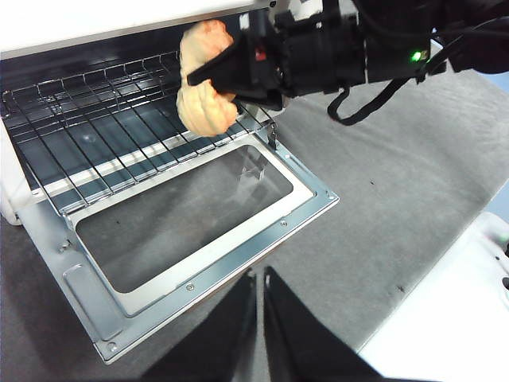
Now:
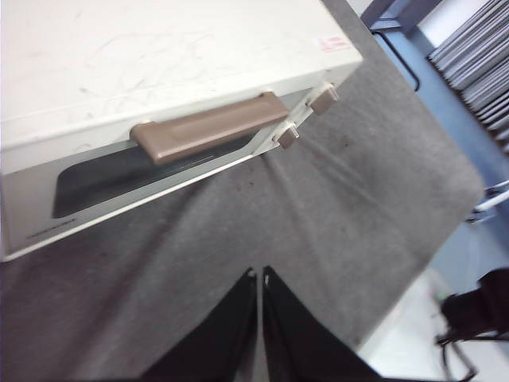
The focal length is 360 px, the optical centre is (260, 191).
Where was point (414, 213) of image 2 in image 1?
[458, 159]
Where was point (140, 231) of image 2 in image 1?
[153, 201]
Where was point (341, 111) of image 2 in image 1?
hidden
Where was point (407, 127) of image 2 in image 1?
[437, 80]
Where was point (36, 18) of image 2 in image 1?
out of view
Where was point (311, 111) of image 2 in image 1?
hidden
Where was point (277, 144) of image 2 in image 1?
hidden
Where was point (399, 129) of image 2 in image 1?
[427, 83]
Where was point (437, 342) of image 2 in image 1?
[507, 285]
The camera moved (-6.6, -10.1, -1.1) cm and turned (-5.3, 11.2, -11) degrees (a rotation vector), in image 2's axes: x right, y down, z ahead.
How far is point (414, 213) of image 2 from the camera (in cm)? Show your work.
In image 1: (458, 159)
Lens distortion: small
Without the rotation = (458, 159) rotated by (5.3, -11.2, 11) degrees = (381, 159)
Parallax in y = 159 - 213 = -54 px
Pixels from centre = 159 - 191 = -32 px
Depth = (focal length · move down - pixels from centre · move ahead) / parallax = (360 · (-10.1) - (-32) · (-1.1)) / (-54) = (-3636 - 35.2) / (-54) = -3671.2 / (-54) = 68.0 cm
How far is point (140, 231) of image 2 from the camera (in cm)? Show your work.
In image 1: (153, 201)
Lens distortion: small
Without the rotation = (153, 201) rotated by (5.3, -11.2, 11) degrees = (74, 138)
Parallax in y = 138 - 231 = -93 px
Pixels from centre = 138 - 191 = -53 px
Depth = (focal length · move down - pixels from centre · move ahead) / parallax = (360 · (-10.1) - (-53) · (-1.1)) / (-93) = (-3636 - 58.3) / (-93) = -3694.3 / (-93) = 39.7 cm
